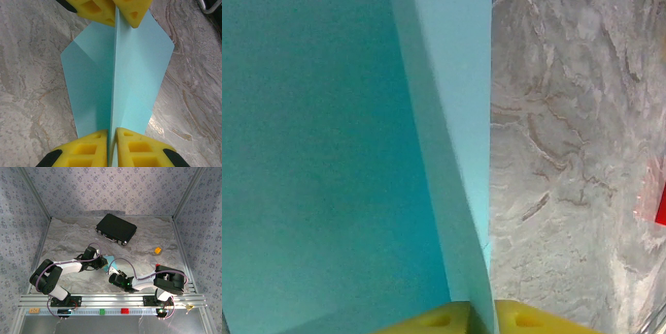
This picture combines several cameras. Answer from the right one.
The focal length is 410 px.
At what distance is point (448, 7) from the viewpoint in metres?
0.12

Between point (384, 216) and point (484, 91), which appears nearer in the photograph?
point (384, 216)

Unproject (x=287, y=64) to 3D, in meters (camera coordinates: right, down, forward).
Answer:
(-0.034, -0.022, 0.091)

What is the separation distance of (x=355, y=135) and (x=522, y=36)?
0.08 m

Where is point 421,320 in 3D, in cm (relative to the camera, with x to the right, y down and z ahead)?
(-0.4, 3.0, 8.0)

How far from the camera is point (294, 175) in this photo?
98 mm

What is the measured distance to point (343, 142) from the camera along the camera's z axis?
0.10 m

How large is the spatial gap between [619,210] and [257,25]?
0.28 m

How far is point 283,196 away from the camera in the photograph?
0.10 m

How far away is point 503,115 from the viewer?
6.25 inches

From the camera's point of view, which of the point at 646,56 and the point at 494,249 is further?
the point at 646,56

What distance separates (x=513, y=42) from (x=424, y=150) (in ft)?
0.21

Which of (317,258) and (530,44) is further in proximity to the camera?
(530,44)

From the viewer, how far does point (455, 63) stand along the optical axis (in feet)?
0.43

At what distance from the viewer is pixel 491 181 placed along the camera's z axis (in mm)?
164

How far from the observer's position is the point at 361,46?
0.334ft

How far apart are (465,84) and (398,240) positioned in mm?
56

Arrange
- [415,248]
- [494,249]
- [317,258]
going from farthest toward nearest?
1. [494,249]
2. [415,248]
3. [317,258]

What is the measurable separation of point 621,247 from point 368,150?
0.28m

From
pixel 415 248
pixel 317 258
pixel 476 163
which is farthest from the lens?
pixel 476 163

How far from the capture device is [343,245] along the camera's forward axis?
0.369 feet

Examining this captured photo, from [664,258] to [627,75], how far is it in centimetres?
32.2

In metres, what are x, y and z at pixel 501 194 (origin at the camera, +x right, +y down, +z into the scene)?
(0.025, 0.012, 0.172)
